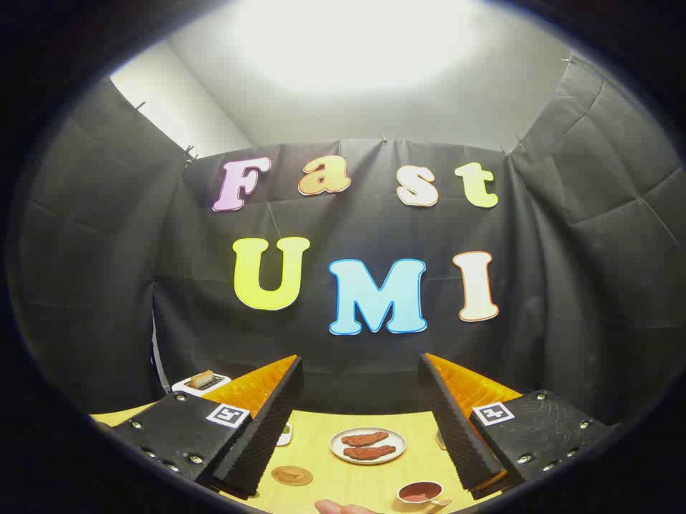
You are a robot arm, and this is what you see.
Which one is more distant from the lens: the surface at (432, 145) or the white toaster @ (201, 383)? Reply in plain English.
The surface at (432, 145) lies farther out.
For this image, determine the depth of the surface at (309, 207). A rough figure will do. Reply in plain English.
912 mm, roughly.
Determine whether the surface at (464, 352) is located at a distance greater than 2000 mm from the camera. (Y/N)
N
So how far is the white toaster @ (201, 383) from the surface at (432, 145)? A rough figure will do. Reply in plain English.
Roughly 1479 mm in a straight line.
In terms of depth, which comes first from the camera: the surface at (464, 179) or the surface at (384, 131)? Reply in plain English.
The surface at (464, 179) is closer to the camera.
